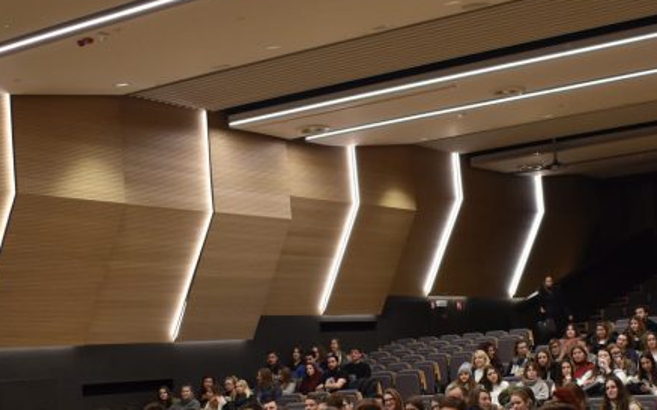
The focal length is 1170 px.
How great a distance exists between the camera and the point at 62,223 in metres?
14.4

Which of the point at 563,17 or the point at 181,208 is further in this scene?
the point at 181,208

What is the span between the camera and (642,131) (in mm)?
18852

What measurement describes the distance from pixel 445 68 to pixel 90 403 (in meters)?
6.19

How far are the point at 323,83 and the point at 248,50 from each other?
2.10 m

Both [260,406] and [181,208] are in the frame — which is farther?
[181,208]

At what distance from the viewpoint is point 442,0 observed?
1102 cm

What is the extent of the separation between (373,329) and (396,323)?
2.17ft

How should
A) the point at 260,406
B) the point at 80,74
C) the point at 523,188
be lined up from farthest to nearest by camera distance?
the point at 523,188, the point at 80,74, the point at 260,406

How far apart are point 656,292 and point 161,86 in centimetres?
1209

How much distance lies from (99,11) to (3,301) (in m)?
4.90

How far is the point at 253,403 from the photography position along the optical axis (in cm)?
1308

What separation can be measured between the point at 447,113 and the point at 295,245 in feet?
10.2

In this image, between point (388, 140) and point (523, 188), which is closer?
point (388, 140)

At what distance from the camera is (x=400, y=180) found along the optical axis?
1928 centimetres

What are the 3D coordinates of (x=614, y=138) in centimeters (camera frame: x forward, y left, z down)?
(1933, -475, -110)

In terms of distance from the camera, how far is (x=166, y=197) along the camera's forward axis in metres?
15.2

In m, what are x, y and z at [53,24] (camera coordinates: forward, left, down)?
(11.22, 2.52, -1.65)

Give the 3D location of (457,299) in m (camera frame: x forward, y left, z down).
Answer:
(21.26, -2.37, 1.73)

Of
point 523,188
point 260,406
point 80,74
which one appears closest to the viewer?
point 260,406

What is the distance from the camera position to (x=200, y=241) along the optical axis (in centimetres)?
1595

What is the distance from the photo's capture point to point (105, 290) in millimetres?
15218

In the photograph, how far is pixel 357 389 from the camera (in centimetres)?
1383
